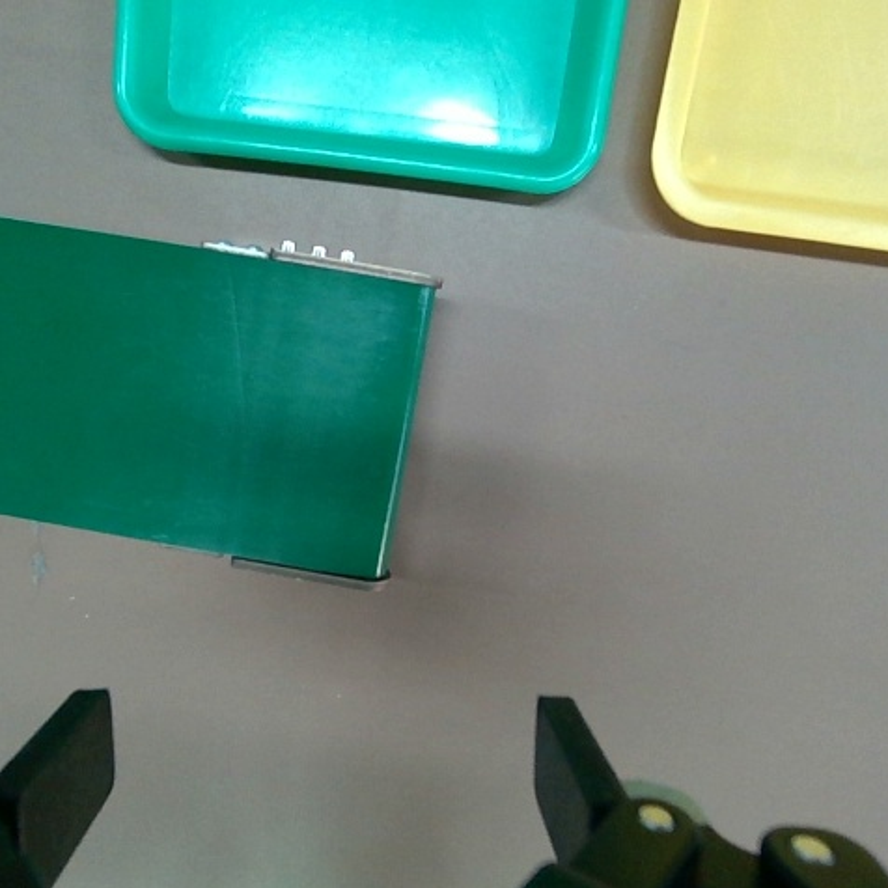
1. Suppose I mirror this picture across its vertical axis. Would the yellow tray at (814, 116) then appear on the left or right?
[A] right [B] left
B
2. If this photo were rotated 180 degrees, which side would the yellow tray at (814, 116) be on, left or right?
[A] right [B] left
B
